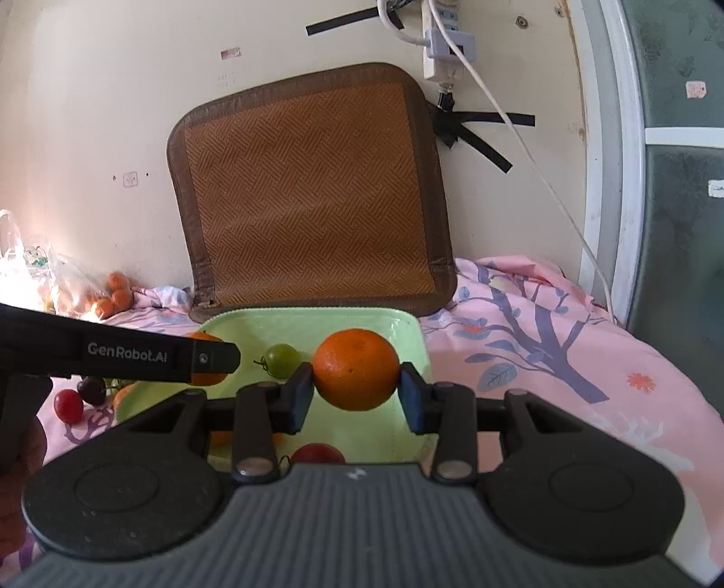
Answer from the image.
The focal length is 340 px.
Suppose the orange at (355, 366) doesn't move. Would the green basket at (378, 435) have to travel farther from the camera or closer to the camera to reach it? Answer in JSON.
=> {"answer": "closer"}
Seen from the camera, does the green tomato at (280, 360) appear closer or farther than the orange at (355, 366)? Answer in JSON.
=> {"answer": "farther"}
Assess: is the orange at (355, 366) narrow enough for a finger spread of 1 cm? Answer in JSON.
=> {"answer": false}
